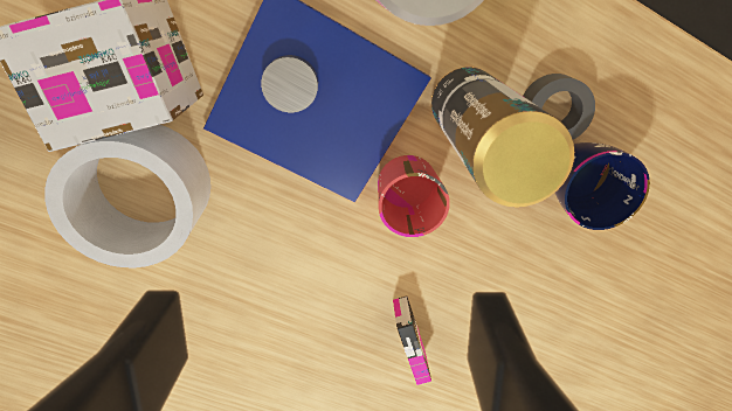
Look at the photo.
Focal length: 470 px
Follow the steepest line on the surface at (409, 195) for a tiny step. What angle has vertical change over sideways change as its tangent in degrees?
0°
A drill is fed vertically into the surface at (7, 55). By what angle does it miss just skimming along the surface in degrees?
90°
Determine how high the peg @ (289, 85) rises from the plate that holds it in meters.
0.01 metres
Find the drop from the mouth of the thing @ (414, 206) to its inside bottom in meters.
0.04 metres
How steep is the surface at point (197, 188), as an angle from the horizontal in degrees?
90°
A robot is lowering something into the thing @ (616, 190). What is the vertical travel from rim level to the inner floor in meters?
0.04 metres
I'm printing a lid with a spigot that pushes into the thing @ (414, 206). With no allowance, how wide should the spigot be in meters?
0.05 metres
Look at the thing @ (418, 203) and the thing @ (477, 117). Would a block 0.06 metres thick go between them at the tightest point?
Nope
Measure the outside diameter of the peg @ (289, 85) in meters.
0.04 metres
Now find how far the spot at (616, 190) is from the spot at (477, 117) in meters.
0.19 metres
